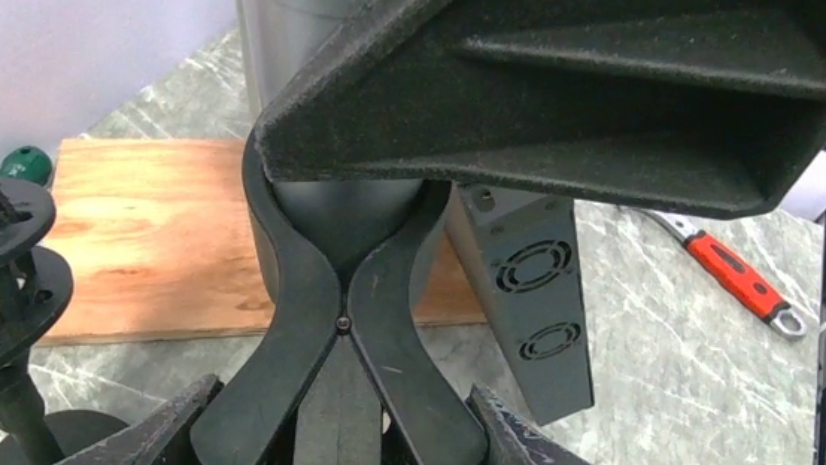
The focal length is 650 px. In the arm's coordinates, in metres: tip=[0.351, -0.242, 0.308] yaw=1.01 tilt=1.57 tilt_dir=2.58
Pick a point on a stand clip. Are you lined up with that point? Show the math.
Stand clip: pixel (339, 441)
Going straight down, the gripper lands at: (349, 393)
Offset right in the image ≈ -0.003 m
Offset up in the image ≈ -0.027 m
Image right, in the arm's axes = (cos(yaw), sin(yaw)) = (cos(1.01), sin(1.01)) = (0.532, 0.847)
Image up, in the arm's axes = (-sin(yaw), cos(yaw)) = (-0.847, 0.532)
Move = offset right × image right + offset up × image up = -0.003 × (0.532, 0.847) + (-0.027) × (-0.847, 0.532) = (0.021, -0.017) m
Target = tip + move = (0.351, -0.242) + (0.021, -0.017) = (0.372, -0.259) m
Distance to move = √(0.021² + (-0.017)²) = 0.027 m
Lined up (within 0.02 m)? 0.027 ≥ 0.02, so no
